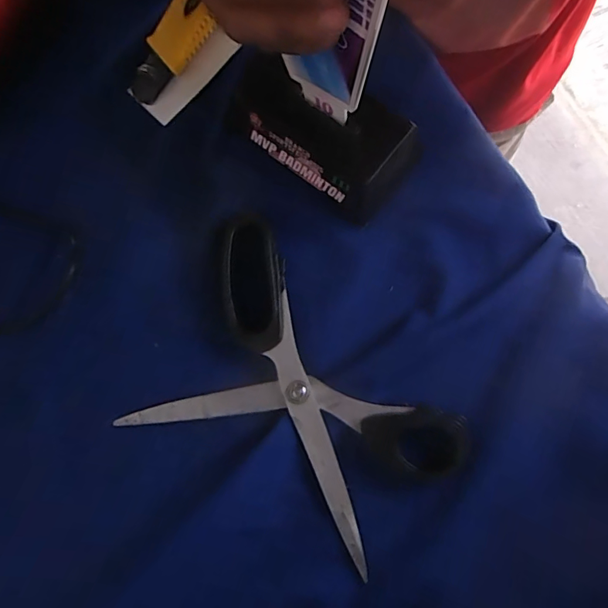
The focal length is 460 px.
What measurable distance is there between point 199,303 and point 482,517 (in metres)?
0.21

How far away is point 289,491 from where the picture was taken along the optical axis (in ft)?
0.92

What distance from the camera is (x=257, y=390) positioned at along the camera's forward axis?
287mm

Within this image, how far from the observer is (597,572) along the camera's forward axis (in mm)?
255

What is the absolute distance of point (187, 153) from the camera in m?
0.32

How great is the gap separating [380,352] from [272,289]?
77mm

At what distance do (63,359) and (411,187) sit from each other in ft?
0.81

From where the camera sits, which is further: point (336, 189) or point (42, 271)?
point (42, 271)

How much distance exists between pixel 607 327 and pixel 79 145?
37.3 cm

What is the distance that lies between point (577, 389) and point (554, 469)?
0.166ft

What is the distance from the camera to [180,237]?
314 mm

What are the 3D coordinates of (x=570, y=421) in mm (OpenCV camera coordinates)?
(163, 71, 269)

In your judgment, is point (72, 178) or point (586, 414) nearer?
point (586, 414)

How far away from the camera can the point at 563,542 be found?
25.9 cm

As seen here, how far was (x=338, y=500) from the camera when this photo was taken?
275 mm

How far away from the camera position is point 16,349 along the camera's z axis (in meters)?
0.31

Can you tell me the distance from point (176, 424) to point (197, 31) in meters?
0.26

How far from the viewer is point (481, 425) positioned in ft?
0.88

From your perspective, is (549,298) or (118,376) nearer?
(549,298)

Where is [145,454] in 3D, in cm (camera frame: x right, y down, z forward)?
(-9.2, 8.8, 29.6)

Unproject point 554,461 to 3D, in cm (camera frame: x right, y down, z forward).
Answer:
(15.0, 9.3, 26.5)
